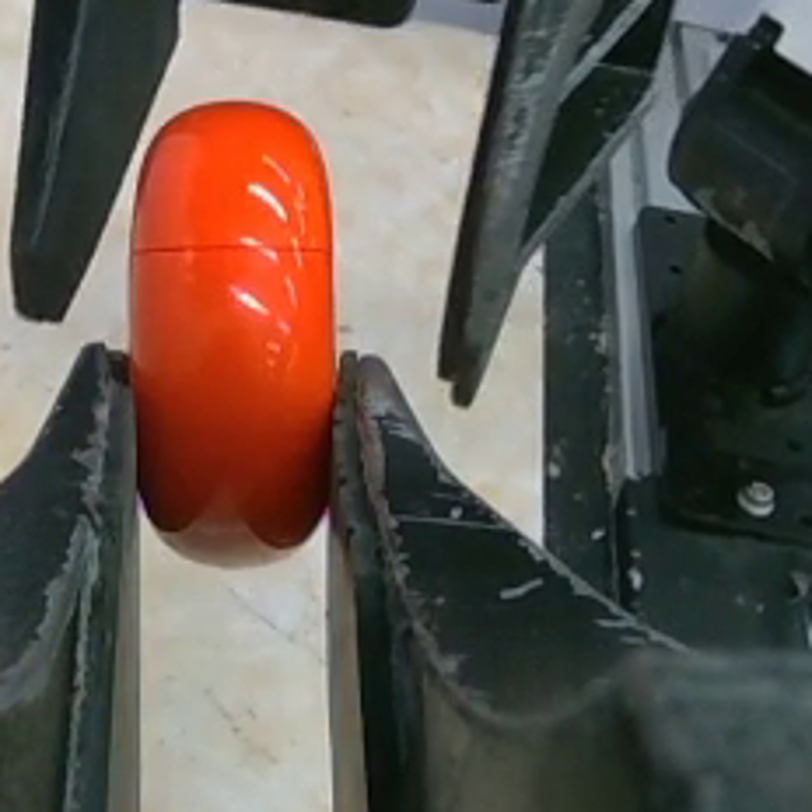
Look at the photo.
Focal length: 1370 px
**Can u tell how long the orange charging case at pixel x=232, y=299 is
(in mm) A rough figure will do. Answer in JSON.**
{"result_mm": 45}

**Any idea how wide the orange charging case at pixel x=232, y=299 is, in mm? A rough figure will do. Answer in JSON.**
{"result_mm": 19}

